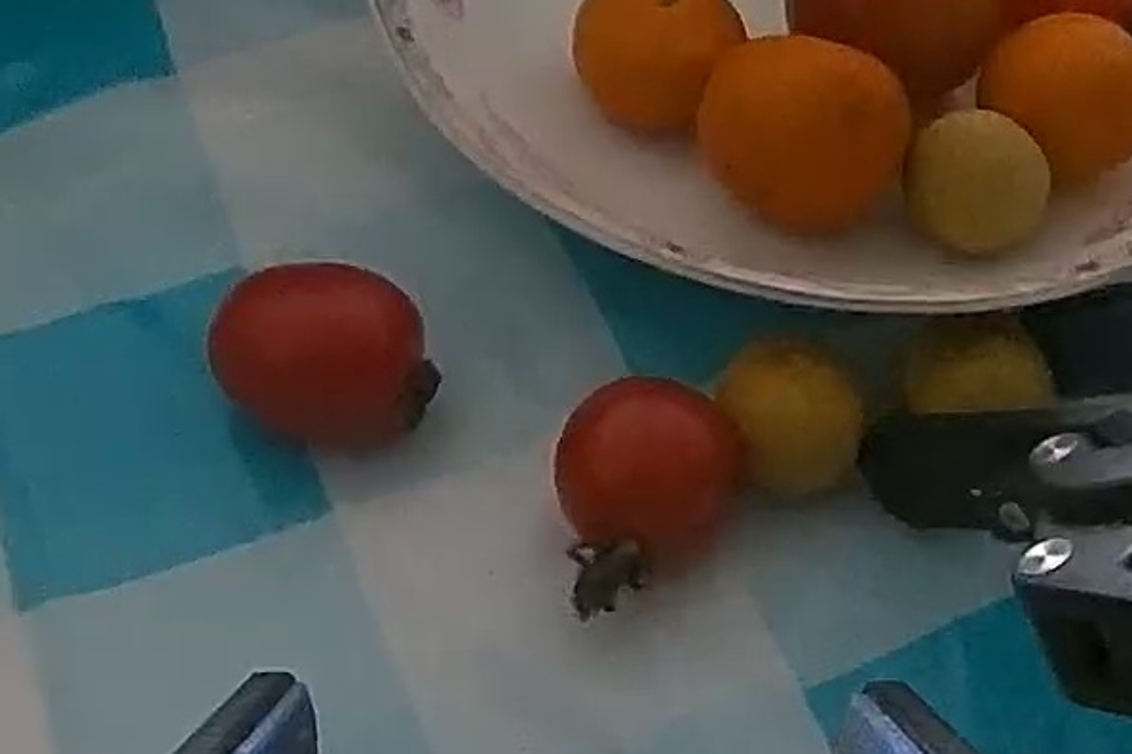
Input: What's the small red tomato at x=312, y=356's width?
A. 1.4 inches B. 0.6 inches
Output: A
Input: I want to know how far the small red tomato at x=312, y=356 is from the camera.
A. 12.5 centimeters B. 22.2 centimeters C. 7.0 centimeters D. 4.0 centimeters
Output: B
